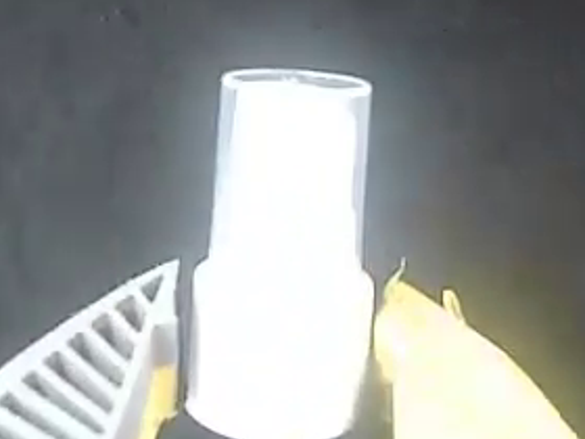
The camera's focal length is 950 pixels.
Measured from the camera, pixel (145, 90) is 0.230 m away.
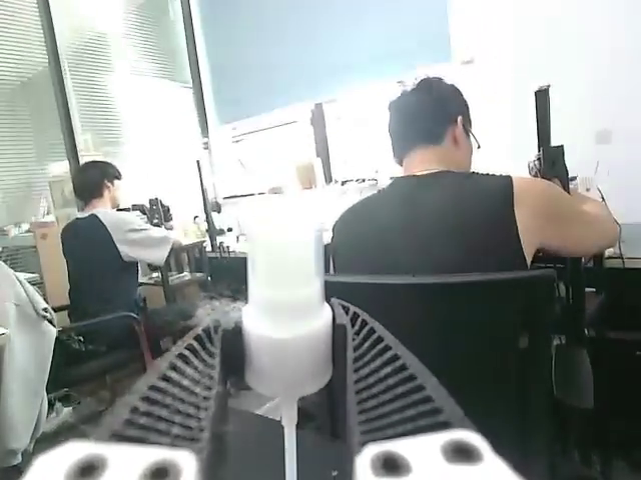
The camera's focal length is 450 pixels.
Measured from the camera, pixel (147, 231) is 1.957 m away.
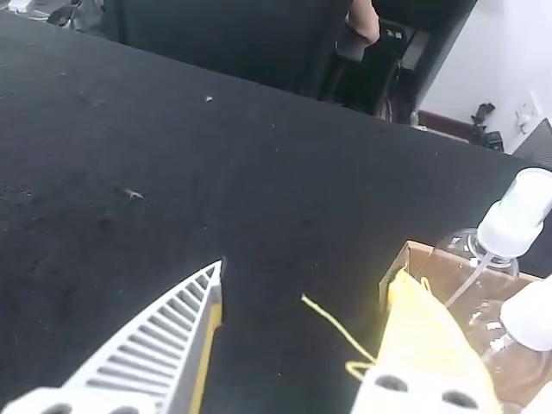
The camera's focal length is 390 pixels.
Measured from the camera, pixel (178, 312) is 0.100 m away.
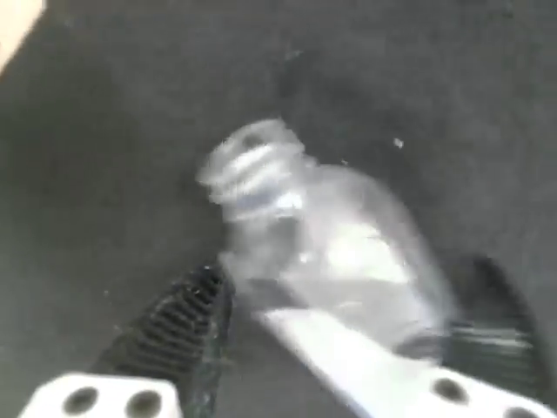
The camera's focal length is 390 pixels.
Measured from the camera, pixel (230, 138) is 0.104 m away.
